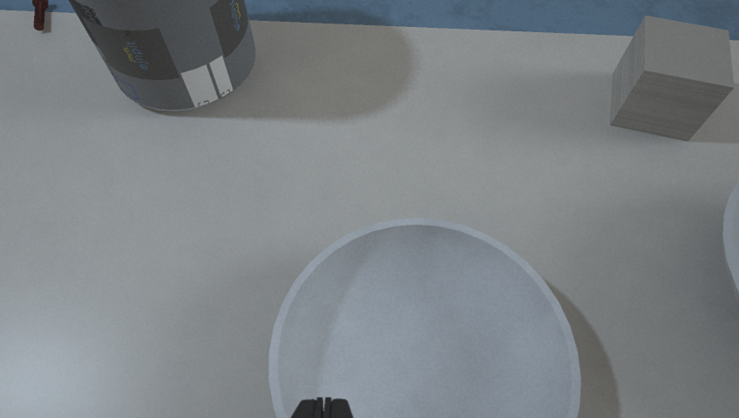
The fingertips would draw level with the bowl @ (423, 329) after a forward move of 4.6 cm.
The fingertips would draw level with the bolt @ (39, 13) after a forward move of 15.8 cm.
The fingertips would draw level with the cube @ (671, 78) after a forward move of 8.0 cm.
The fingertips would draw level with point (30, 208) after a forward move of 8.8 cm.
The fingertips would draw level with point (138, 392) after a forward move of 3.8 cm.
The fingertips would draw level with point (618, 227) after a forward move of 7.6 cm.
